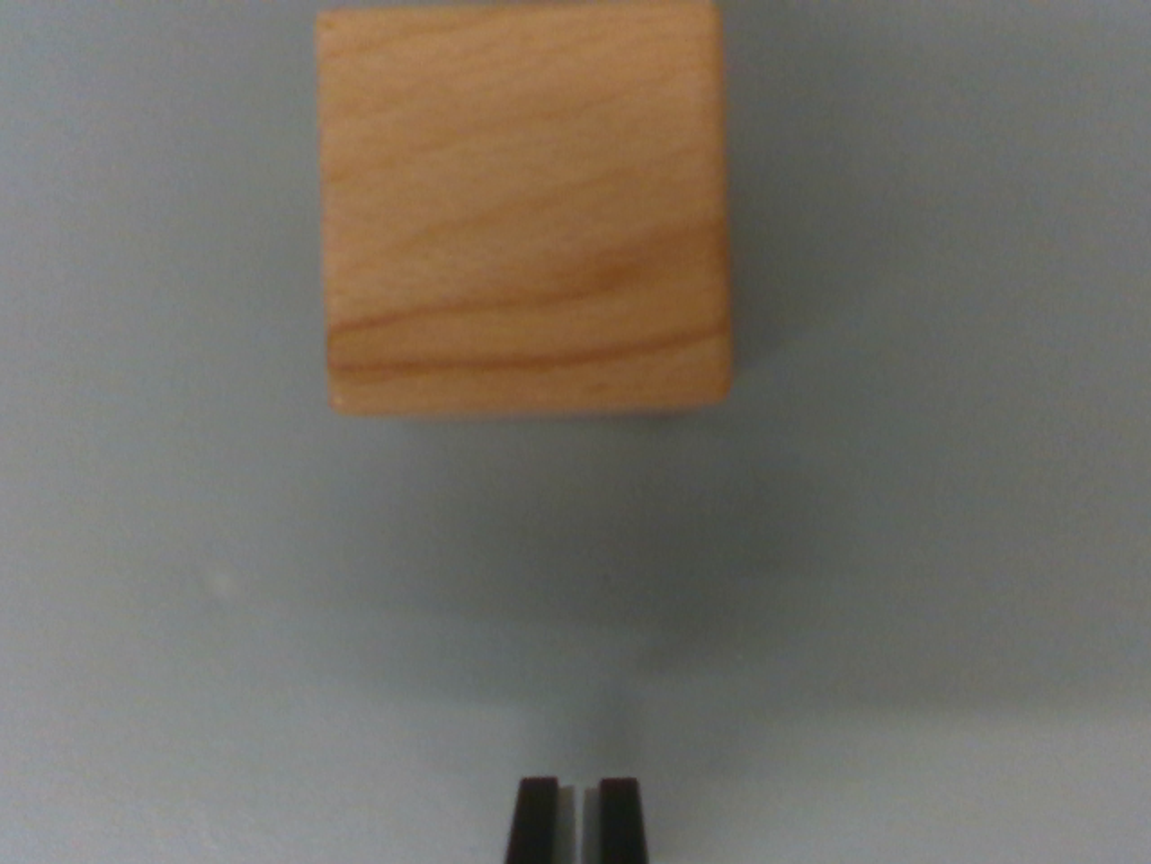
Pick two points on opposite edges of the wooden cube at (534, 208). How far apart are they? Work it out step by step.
Real span ≈ 4.3 cm
Endpoints: (324, 215), (724, 202)
Span in the image = sqrt((724 - 324)^2 + (215 - 202)^2) = 400 px
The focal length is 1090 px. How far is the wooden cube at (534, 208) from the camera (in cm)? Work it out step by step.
Depth = focal length * real span / span in the image = 1090 * 4.3 / 400 = 11.7 cm
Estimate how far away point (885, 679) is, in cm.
16.3
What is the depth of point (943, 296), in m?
0.162
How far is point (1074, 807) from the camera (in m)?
0.163
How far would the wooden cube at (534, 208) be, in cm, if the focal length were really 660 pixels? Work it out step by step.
Depth = focal length * real span / span in the image = 660 * 4.3 / 400 = 7.1 cm
